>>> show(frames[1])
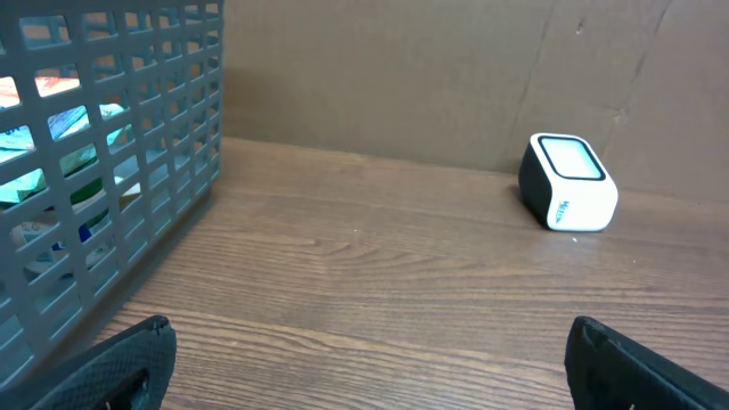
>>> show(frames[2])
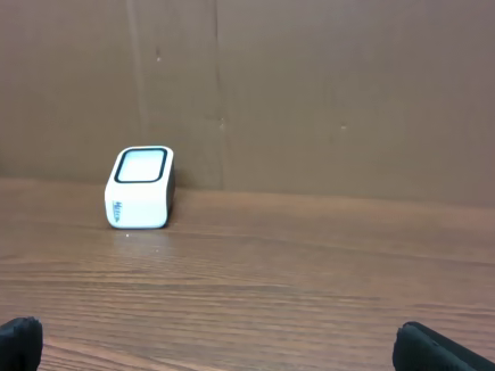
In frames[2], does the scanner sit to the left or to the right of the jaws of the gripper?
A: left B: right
A: left
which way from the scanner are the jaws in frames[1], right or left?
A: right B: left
B: left
